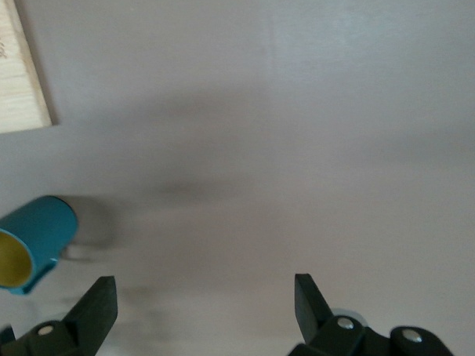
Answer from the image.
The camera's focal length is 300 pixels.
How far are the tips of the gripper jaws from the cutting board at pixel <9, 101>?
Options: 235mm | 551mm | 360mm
360mm
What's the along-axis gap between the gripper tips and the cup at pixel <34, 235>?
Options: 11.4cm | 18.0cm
18.0cm
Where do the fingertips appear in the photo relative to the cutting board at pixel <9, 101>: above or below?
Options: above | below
below
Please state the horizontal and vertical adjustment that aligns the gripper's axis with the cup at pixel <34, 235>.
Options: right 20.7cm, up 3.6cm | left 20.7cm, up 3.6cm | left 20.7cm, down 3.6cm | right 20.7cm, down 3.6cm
left 20.7cm, down 3.6cm
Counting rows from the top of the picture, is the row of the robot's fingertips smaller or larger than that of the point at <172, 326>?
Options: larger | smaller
smaller
